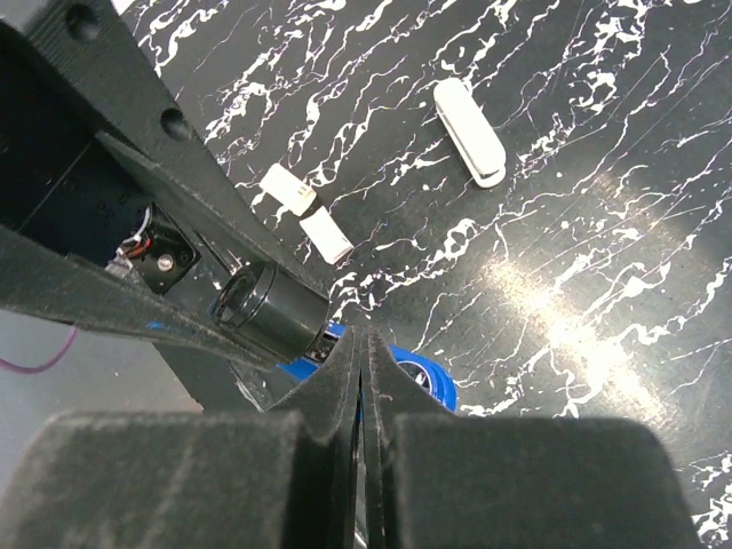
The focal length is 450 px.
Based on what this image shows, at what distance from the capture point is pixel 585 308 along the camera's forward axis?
399mm

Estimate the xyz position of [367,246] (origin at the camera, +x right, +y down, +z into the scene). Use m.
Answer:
(0.001, -0.033, 0.458)

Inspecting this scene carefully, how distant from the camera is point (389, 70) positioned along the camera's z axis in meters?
0.481

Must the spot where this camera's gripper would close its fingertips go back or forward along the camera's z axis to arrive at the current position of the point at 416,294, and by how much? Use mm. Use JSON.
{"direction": "forward", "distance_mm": 290}

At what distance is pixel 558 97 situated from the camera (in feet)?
1.417

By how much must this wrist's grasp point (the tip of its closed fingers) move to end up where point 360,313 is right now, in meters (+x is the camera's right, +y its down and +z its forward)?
(-0.004, 0.015, 0.301)

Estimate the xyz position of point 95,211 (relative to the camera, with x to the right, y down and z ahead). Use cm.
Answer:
(-9.4, -2.4, 15.4)

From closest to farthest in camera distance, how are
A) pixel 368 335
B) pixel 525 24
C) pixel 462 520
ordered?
pixel 462 520
pixel 368 335
pixel 525 24

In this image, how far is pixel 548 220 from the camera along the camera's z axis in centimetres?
41.8

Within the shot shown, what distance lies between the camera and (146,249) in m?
0.520

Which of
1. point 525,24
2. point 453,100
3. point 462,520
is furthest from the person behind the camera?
point 525,24

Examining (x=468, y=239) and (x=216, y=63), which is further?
(x=216, y=63)

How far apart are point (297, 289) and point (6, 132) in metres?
0.085

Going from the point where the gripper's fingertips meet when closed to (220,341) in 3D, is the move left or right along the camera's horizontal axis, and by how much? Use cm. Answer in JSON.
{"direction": "left", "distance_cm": 4.7}

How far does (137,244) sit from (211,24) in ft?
0.938

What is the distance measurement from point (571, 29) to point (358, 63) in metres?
0.218

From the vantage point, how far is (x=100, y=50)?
4.20 inches

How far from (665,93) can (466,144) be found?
19.2 centimetres

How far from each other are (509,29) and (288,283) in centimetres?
44.0

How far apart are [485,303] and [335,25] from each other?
354 millimetres

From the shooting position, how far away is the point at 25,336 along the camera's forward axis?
1.816 ft

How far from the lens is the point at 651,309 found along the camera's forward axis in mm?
385

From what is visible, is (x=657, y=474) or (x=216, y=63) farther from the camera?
(x=216, y=63)

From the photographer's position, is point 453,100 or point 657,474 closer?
point 657,474

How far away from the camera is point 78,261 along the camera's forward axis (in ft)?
0.400

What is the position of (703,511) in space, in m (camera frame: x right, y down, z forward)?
(0.270, 0.186, 0.355)

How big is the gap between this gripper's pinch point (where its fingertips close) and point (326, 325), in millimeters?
13
